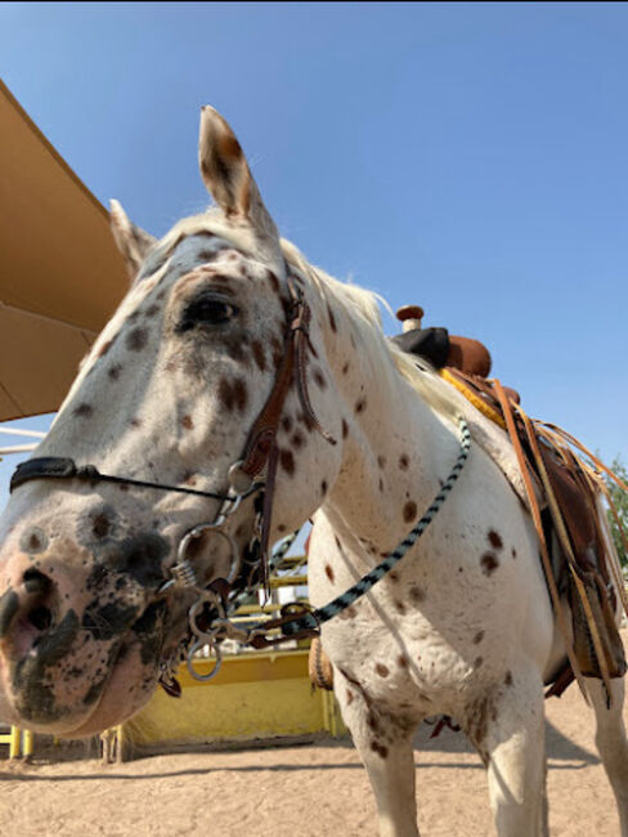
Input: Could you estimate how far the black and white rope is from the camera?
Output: 119.4 centimeters
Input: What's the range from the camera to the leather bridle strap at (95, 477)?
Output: 83.3 centimeters
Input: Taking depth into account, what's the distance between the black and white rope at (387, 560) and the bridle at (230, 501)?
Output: 38.2 centimeters
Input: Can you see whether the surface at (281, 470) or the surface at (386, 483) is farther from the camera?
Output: the surface at (386, 483)
